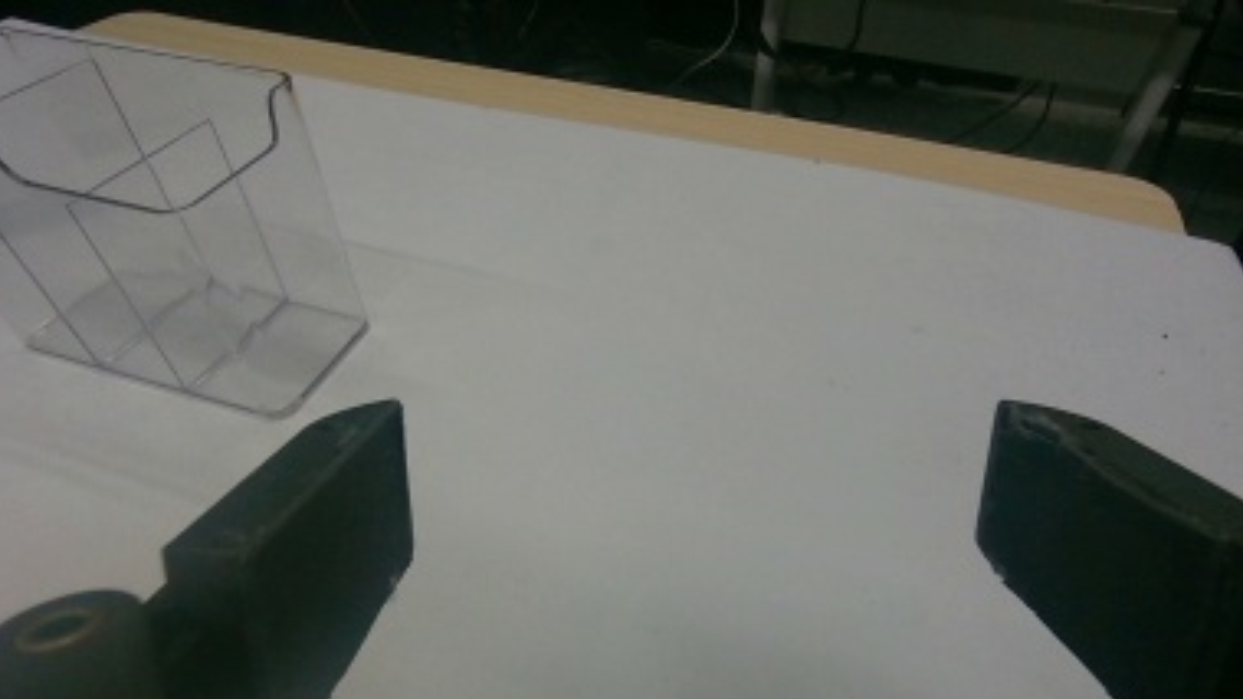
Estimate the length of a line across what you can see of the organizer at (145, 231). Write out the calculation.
Real span ~ 11.5 cm
Edge pixels: (114, 368), (176, 56)
Span in the image = sqrt((176 - 114)**2 + (368 - 56)**2) = 318 px
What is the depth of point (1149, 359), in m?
0.28
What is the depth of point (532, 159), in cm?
38.1
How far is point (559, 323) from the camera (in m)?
0.29
